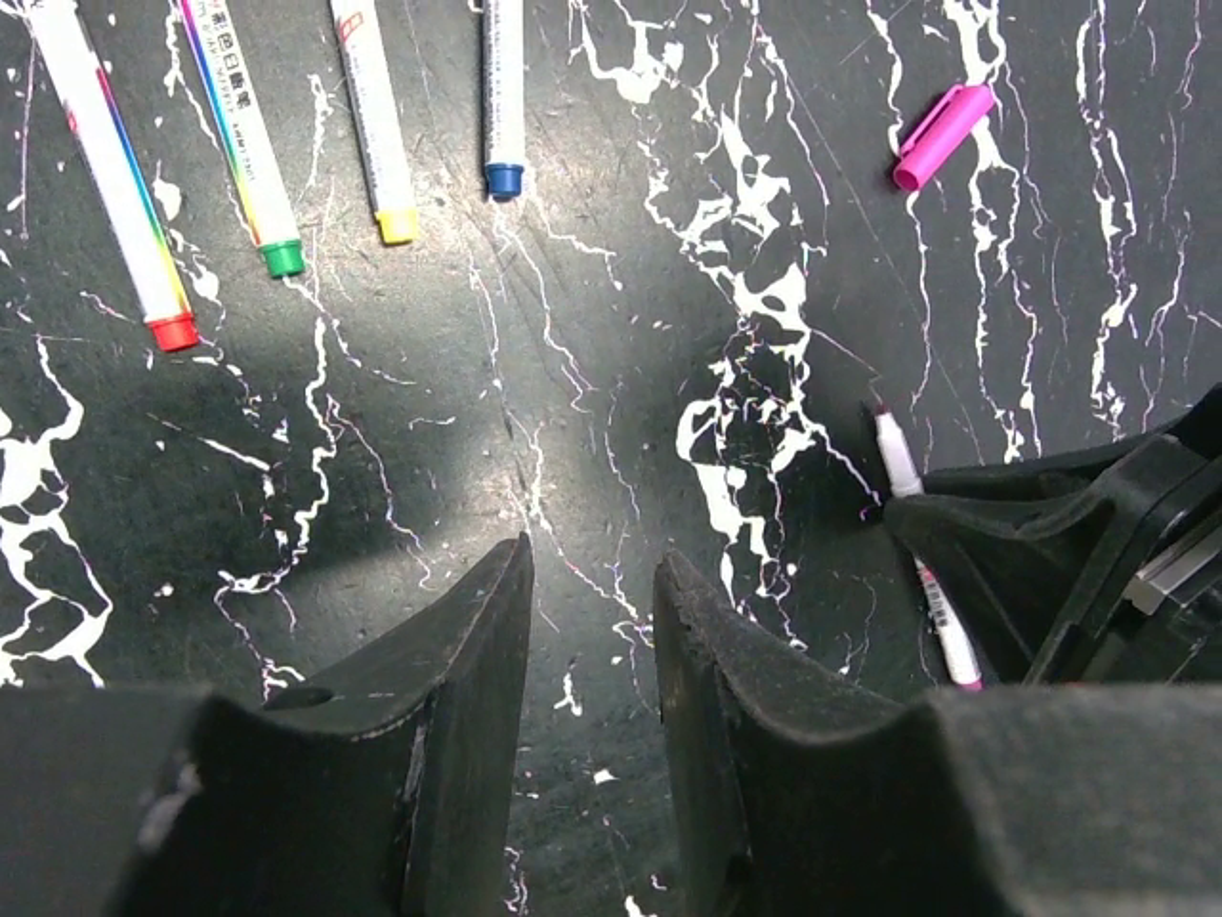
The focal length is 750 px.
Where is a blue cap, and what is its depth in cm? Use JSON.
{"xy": [503, 176], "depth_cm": 20.3}
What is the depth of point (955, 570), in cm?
25.0
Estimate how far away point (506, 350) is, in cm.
22.0
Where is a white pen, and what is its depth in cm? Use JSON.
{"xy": [902, 472], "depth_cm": 27.2}
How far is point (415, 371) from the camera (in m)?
0.212
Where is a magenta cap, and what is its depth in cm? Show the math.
Position in the image: (951, 119)
Endpoints: (896, 183), (980, 87)
Apparent size = sqrt((980 - 896)^2 + (183 - 87)^2) = 128 px
Real size: about 4.3 cm
Distance from the camera = focal length * real size / apparent size = 750 * 4.3 / 128 = 25.2 cm
